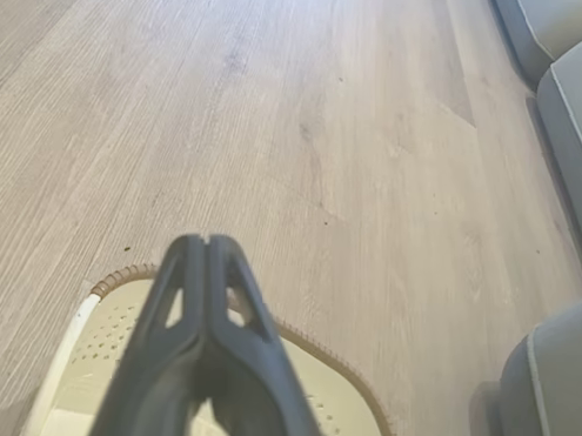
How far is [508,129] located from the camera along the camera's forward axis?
5.372 feet

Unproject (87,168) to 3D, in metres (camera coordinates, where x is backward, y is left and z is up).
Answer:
(-0.668, 0.247, 0.059)

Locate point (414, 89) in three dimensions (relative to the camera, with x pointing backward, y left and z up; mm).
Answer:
(-1407, -290, 308)

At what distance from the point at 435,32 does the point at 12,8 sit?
1336 millimetres

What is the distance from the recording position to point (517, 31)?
81.57 inches

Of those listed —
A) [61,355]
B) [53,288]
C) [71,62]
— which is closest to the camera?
[61,355]

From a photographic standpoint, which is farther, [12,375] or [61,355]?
[12,375]

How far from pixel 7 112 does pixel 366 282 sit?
0.55 m

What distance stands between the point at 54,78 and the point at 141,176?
0.579ft

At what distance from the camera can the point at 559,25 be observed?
1902 mm

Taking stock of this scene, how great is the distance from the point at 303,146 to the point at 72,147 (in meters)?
0.42

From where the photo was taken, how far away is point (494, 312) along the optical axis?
1054 mm

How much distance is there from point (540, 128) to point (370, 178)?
3.177 ft

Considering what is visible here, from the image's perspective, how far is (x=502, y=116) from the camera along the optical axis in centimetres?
166.1

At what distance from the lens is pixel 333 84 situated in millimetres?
1166

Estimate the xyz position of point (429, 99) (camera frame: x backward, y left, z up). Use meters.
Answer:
(-1.427, -0.329, 0.289)

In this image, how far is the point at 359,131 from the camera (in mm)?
1126

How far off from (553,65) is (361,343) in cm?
141.6

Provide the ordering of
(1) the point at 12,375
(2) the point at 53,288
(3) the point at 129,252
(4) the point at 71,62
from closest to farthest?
(1) the point at 12,375
(2) the point at 53,288
(3) the point at 129,252
(4) the point at 71,62

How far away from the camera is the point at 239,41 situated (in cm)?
104.2

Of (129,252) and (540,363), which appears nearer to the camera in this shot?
(129,252)

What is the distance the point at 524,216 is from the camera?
1.37 m

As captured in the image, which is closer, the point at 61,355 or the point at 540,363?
the point at 61,355
